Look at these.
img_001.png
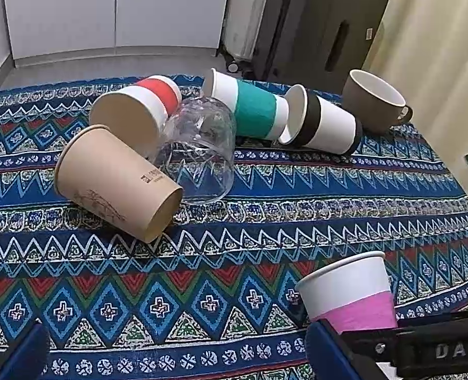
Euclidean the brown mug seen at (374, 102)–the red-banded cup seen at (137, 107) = 33.4 centimeters
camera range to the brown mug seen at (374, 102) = 42.3 centimeters
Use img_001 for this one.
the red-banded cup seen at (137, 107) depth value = 26.6 centimeters
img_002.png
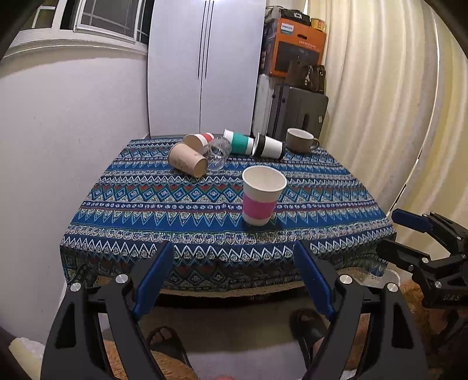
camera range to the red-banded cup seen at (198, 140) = 46.6 centimeters
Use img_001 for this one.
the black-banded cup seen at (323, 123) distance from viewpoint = 34.5 centimeters
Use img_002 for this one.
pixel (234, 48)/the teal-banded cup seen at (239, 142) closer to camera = The teal-banded cup seen at (239, 142)
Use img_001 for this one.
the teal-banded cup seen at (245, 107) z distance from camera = 32.8 centimeters
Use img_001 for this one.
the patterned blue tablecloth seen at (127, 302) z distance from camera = 20.9 centimeters
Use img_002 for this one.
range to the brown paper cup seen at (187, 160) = 40.3 centimeters
